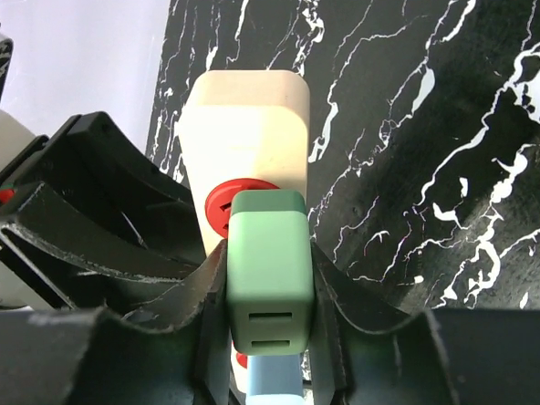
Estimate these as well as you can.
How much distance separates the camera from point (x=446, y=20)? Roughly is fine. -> 20 centimeters from the camera.
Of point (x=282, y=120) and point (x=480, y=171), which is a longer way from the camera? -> The more distant is point (x=480, y=171).
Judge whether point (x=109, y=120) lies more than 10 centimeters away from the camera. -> Yep
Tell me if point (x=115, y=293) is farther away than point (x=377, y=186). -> Nope
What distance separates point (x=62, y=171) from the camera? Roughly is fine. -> It's about 16 centimeters away.
